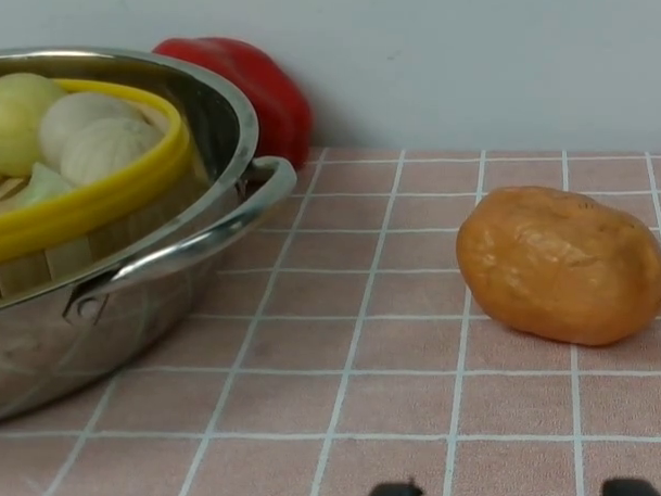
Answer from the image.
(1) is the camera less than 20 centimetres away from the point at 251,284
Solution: no
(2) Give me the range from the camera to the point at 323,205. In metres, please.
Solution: 0.551 metres
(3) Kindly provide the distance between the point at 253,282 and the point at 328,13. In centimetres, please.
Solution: 18.9 centimetres
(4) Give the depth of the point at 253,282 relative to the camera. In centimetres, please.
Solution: 48.6 centimetres
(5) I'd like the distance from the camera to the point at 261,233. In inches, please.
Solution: 20.8 inches
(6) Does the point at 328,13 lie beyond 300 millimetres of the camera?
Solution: yes
